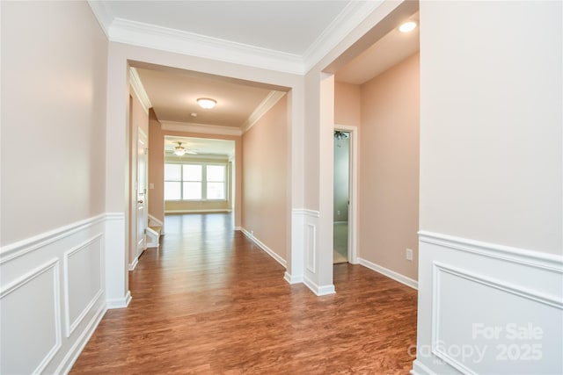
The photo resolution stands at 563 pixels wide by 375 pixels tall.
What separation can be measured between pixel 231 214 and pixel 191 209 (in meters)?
2.22

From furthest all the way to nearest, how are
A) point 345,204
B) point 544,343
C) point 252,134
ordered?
1. point 345,204
2. point 252,134
3. point 544,343

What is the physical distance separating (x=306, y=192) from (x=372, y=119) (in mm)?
1504

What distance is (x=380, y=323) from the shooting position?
82.6 inches

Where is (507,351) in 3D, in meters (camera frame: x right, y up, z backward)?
(1.02, -0.74, -1.12)

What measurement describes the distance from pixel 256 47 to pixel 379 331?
9.81 feet

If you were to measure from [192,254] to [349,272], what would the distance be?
262 centimetres

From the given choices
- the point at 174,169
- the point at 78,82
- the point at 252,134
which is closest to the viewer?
the point at 78,82

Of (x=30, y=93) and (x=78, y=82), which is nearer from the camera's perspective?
(x=30, y=93)

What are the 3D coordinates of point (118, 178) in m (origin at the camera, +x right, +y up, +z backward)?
(-1.54, 0.08, -2.34)

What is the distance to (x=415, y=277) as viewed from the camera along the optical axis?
284cm

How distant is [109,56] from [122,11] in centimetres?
41

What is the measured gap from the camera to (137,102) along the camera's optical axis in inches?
144

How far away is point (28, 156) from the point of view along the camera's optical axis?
1.18 metres

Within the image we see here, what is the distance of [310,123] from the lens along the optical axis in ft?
9.45

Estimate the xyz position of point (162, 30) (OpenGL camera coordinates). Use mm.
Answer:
(-1155, 1526, -2396)

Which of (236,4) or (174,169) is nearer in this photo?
(236,4)

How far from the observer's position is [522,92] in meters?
1.05

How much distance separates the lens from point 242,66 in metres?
2.76

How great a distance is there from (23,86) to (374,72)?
3.39 metres

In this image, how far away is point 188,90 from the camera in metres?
3.87

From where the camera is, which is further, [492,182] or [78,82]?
[78,82]

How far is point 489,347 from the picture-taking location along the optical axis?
1192 mm
